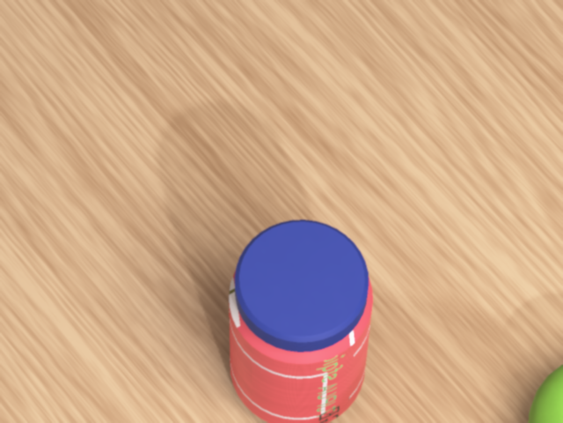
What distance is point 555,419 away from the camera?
109.1 centimetres

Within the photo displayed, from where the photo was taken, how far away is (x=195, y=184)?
1.198 m

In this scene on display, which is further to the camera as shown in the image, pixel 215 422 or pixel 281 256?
pixel 215 422

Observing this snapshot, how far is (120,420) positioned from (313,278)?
0.452 feet

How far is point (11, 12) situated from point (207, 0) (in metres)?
0.098

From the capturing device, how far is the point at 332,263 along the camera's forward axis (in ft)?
3.496

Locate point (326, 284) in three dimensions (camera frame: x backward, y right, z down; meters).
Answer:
(-1.061, 0.019, 0.031)

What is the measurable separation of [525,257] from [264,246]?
6.63 inches

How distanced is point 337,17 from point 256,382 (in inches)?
8.78

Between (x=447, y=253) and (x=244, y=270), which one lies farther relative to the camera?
(x=447, y=253)

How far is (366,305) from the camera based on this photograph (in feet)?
3.532

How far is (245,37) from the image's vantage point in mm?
1233

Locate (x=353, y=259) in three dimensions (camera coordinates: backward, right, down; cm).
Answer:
(-106.7, 3.1, 2.1)

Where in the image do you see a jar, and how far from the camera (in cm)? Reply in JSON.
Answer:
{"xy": [299, 322], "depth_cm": 105.3}

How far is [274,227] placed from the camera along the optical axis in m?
1.073

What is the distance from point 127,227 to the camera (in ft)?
3.895

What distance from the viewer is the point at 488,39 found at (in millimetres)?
1235
